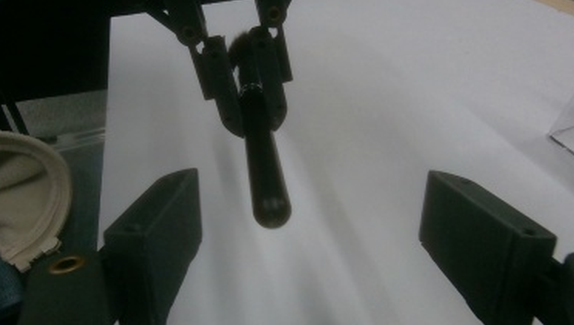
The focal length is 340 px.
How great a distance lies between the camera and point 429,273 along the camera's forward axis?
17.0 centimetres

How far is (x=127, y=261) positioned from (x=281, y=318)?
108 mm

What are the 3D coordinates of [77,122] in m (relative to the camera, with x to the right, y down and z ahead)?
(-0.857, -0.164, 1.355)

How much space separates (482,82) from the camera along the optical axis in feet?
0.962

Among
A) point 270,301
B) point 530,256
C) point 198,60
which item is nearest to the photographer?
point 530,256

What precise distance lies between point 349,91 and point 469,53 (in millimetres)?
140

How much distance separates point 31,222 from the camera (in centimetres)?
24.7

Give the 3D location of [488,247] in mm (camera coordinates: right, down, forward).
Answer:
(46, 19, 76)

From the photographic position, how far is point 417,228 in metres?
0.189

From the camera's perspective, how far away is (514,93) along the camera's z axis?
0.279m

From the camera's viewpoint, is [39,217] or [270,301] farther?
[39,217]

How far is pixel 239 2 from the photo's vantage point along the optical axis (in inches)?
17.38

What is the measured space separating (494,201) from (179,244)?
79 mm

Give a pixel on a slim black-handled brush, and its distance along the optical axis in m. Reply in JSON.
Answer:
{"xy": [261, 167], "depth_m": 0.114}

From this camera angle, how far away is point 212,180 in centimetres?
22.1

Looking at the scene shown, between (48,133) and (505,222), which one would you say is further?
(48,133)

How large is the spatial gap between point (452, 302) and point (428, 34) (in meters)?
0.296

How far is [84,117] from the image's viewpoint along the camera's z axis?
137.1 centimetres
